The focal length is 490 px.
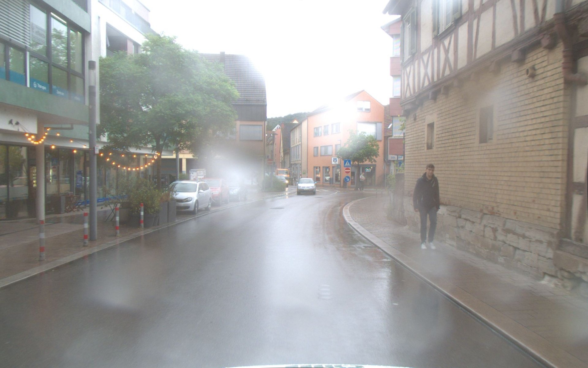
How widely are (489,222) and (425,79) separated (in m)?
5.06

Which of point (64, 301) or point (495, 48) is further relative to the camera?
point (64, 301)

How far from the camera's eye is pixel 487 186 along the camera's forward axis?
9.48 meters

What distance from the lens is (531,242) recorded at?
7.69 m

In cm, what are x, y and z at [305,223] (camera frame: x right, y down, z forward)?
(23, 144, 1769)

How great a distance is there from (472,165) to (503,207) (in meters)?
1.67

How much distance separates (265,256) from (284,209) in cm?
1530

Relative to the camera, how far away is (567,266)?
6651mm

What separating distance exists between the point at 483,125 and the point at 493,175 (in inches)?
42.1

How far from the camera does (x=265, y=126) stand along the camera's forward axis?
51.7 metres

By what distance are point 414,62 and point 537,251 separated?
7.83m

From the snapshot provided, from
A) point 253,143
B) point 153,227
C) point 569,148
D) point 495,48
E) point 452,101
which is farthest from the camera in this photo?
point 253,143

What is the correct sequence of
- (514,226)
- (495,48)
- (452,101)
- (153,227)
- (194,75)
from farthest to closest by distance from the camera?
(194,75), (153,227), (452,101), (495,48), (514,226)

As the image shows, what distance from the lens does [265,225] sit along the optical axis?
1694 centimetres

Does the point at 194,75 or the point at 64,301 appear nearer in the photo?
the point at 64,301

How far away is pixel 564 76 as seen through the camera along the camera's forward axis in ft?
22.8

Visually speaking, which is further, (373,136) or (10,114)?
(373,136)

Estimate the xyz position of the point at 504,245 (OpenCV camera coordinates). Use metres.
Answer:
(3.59, 1.07, 8.60)

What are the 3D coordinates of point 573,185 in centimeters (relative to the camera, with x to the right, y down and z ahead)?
(380, 6, 684)

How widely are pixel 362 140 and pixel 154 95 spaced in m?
35.6

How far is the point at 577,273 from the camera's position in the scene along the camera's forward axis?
6.52 meters

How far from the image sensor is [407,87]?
14.8 m

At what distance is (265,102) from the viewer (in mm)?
51790
